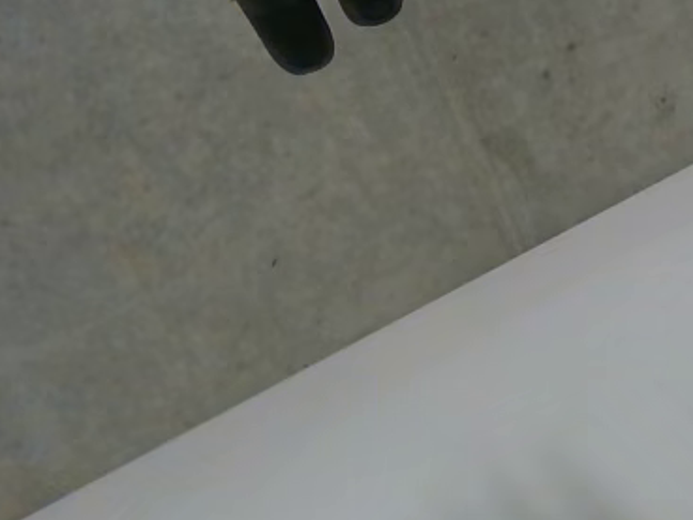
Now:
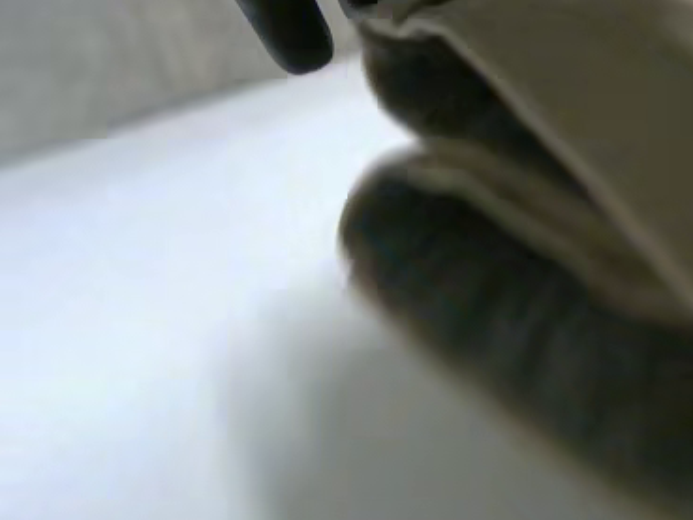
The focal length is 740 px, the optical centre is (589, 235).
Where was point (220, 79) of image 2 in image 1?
[539, 228]
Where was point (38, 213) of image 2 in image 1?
[450, 347]
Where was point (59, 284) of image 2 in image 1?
[494, 398]
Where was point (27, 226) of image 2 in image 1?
[448, 357]
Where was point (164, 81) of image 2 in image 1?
[502, 236]
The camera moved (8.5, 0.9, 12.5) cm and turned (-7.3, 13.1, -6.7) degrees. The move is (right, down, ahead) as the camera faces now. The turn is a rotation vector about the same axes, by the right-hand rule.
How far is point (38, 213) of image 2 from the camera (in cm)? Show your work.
Same point in image 1: (450, 347)
Lens distortion: too large to triangulate
Depth ≈ 45.8 cm
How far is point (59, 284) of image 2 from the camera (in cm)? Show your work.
Same point in image 1: (494, 398)
Lens distortion: too large to triangulate
Depth ≈ 39.1 cm
